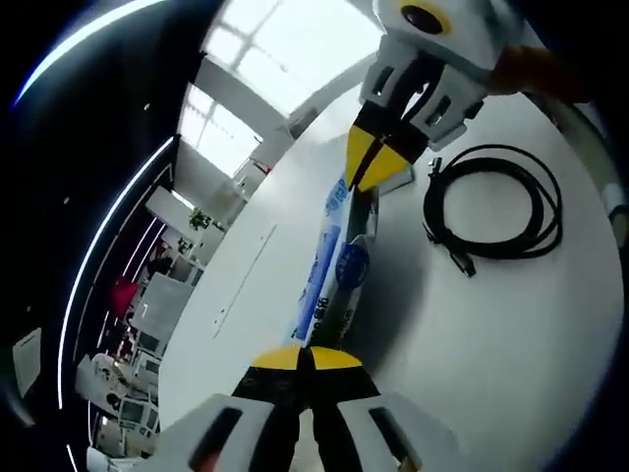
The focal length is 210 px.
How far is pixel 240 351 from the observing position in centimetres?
28.8

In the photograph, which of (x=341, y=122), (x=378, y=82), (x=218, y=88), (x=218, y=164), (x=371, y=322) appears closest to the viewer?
(x=378, y=82)

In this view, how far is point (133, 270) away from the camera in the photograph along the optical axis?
4.145 meters

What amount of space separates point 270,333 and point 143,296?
136.0 centimetres

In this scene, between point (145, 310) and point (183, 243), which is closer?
point (145, 310)

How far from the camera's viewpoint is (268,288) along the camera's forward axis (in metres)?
0.336

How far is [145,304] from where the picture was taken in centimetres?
103.7

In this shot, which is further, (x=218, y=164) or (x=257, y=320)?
(x=218, y=164)

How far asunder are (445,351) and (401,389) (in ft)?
0.134

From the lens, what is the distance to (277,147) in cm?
178.4

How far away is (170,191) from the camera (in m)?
5.356

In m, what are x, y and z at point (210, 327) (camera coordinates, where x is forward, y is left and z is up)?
(0.438, 0.241, -0.188)

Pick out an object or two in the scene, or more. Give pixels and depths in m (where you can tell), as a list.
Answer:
- long blue-and-white packet (339, 266): 0.129 m
- coiled black cable (496, 202)
- white table (491, 344)

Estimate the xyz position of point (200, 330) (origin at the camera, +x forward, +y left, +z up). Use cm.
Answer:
(48.0, 29.8, -21.9)

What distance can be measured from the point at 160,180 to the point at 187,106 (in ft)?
8.927

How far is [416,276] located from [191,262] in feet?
9.259

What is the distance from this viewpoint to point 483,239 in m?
0.125

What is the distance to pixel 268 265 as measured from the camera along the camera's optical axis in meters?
0.388
